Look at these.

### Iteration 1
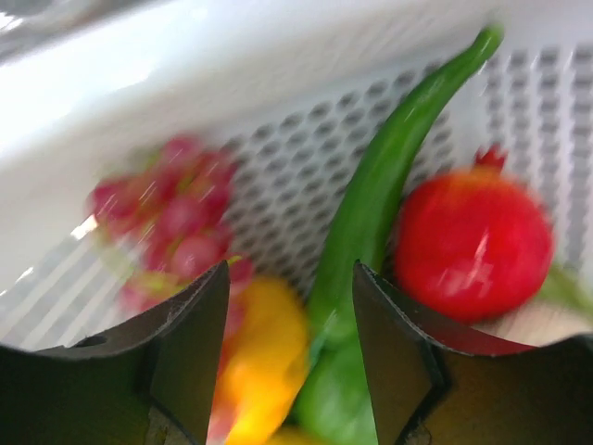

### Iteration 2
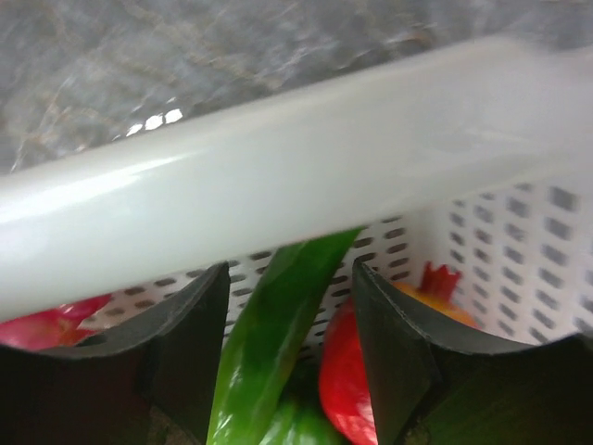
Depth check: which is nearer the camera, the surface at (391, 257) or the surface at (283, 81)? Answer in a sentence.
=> The nearer one is the surface at (283, 81).
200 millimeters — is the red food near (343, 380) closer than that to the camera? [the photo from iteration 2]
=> yes
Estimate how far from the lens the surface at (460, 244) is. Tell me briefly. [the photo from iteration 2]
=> 156 millimeters, roughly.
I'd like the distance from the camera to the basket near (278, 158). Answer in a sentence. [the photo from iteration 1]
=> It's roughly 195 millimeters from the lens.
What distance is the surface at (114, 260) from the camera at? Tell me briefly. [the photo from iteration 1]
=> Close to 166 millimeters.
